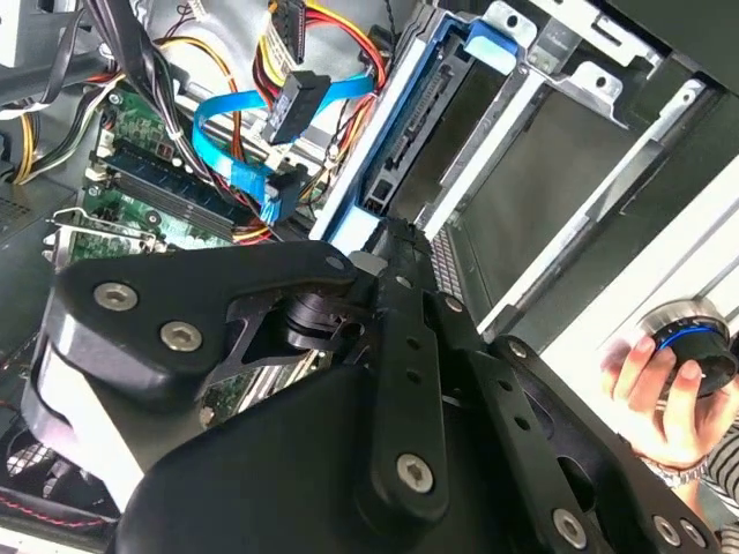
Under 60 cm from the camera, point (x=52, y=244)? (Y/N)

Y

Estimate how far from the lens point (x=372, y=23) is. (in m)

Maybe 0.279 m.

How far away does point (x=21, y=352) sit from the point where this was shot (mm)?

Its depth is about 372 mm.

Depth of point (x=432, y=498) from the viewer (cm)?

6.0 cm or so.

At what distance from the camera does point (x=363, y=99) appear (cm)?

Approximately 23.0 cm.

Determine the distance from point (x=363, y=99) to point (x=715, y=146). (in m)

Looks like 0.150 m.

